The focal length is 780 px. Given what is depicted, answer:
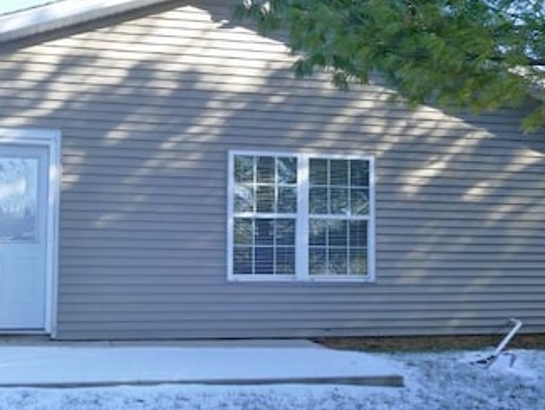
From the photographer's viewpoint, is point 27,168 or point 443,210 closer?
point 27,168

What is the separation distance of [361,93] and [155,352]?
3.80 m

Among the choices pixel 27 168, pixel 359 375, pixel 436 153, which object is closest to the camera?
pixel 359 375

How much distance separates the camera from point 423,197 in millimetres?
9300

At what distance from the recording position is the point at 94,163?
8044 millimetres

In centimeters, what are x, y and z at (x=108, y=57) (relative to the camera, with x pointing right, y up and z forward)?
(-173, 155, 813)

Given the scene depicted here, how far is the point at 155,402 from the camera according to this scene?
5.56 m

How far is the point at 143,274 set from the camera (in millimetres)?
8172

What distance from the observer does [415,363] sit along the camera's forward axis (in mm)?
7695

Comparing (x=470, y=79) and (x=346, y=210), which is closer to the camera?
(x=470, y=79)

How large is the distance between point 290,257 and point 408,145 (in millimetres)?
1945

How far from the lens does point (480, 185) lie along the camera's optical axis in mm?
9574

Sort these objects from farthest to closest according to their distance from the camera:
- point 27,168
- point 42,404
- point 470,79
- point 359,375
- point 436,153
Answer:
point 436,153 → point 27,168 → point 359,375 → point 42,404 → point 470,79

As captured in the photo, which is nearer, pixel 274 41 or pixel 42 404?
pixel 42 404

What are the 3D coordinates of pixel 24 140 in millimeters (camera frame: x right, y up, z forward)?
(-2538, 662, 7812)

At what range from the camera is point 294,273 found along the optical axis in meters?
8.74

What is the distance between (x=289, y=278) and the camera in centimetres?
869

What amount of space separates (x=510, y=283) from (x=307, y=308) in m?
2.60

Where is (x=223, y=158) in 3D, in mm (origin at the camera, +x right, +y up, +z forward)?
(-531, 500, 8473)

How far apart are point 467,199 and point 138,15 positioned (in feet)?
14.3

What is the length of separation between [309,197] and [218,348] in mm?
2051

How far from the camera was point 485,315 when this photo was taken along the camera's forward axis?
9.51 metres

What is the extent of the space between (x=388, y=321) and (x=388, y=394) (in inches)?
112
